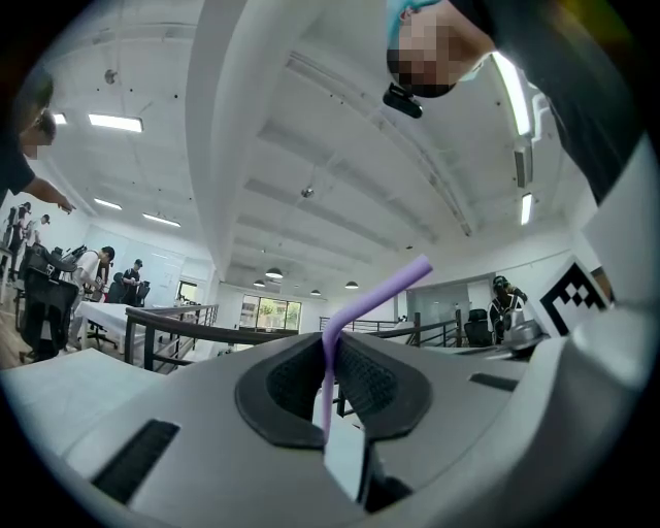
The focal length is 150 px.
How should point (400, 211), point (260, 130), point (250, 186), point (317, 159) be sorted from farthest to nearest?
point (400, 211), point (250, 186), point (317, 159), point (260, 130)

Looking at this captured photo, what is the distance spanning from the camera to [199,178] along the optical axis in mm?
1032

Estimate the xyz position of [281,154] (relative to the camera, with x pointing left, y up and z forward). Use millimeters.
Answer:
(799, 1793, 2255)

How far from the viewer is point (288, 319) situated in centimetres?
596.0

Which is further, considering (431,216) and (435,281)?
(435,281)

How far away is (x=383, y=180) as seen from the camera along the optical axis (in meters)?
2.64

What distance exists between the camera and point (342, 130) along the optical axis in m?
1.82

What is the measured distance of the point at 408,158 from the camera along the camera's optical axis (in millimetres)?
1817

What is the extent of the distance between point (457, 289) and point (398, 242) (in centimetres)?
284.2

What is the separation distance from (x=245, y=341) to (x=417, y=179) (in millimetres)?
3397

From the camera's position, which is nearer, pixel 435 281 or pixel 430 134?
pixel 430 134

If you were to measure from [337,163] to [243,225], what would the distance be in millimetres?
3140

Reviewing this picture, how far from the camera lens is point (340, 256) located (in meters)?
5.99

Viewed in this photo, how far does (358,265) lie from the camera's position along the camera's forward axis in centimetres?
666.6

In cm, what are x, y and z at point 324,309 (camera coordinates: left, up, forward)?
(18.8, -218.4, 667.0)

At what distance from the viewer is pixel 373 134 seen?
1824 mm

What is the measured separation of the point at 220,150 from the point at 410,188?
3.12 m
